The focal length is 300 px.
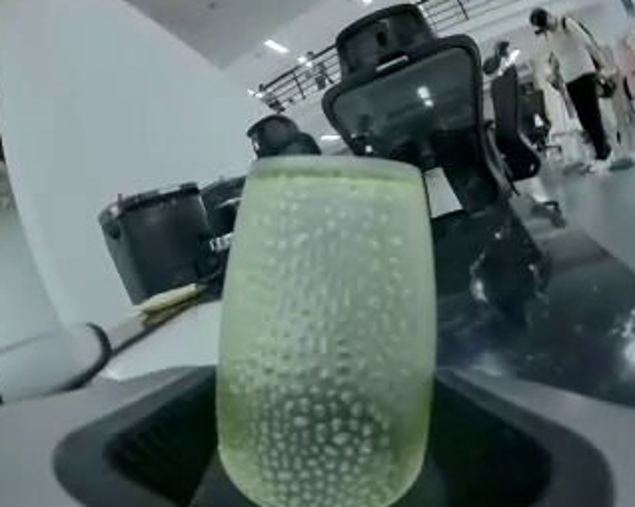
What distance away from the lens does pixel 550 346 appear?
0.165m

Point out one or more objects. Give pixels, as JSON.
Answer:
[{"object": "cup", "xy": [328, 316]}]

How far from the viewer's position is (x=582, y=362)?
0.142m

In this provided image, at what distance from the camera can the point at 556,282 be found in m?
0.215

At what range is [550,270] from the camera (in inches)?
9.12

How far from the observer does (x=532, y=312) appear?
7.87 inches

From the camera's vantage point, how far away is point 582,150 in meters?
2.615

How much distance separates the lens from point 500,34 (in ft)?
13.106

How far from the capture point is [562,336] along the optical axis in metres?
0.167
